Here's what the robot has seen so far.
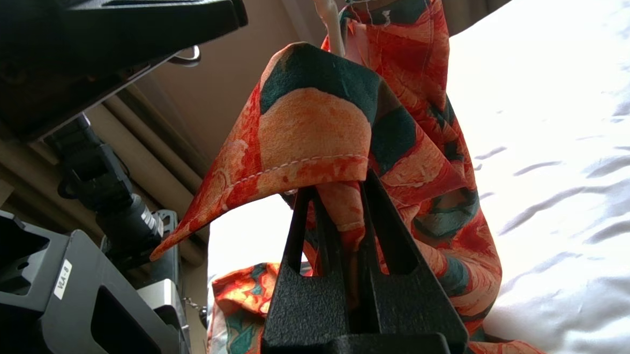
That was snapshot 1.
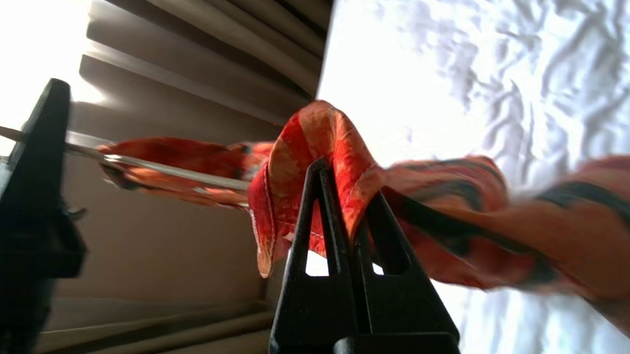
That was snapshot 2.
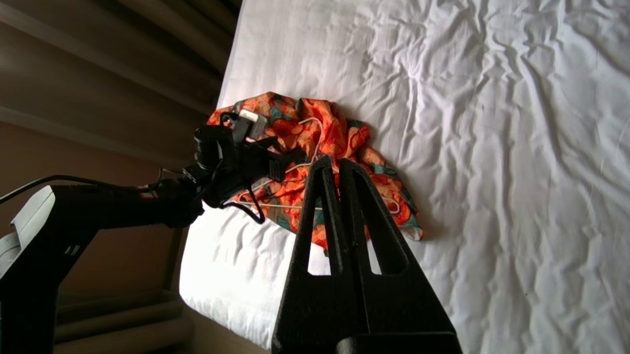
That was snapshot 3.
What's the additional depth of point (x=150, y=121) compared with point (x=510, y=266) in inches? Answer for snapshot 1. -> 37
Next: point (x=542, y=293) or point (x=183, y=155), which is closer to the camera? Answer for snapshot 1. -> point (x=542, y=293)
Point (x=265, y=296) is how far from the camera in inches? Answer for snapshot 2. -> 74
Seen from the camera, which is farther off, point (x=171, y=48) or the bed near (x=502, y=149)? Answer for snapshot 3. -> point (x=171, y=48)
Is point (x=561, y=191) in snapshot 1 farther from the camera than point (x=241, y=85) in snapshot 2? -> No
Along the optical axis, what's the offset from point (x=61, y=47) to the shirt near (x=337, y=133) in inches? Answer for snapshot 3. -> -24
